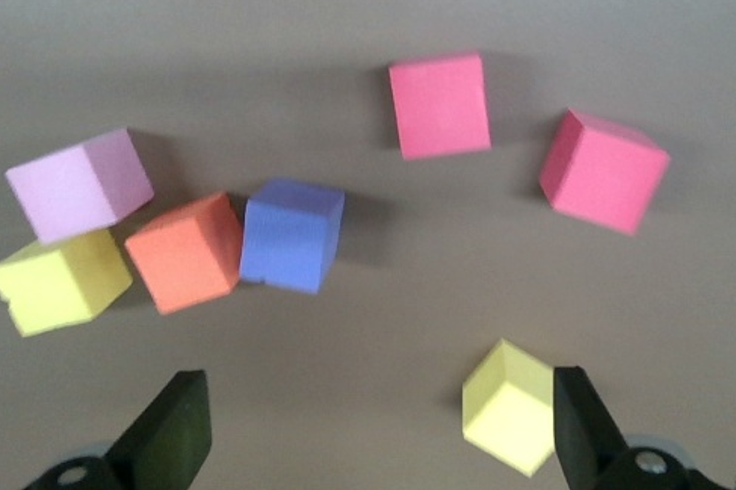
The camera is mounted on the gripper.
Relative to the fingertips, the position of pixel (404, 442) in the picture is lower.
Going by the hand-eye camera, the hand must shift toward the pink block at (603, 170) up.
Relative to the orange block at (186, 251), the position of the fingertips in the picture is lower.
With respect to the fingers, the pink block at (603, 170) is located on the right.
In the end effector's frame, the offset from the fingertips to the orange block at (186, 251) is 155 millimetres left, 33 millimetres down and 256 millimetres forward.
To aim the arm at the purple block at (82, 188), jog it 226 millimetres left and 14 millimetres up.
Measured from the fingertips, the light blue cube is 258 millimetres away.
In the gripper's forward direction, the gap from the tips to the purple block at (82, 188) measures 252 millimetres.
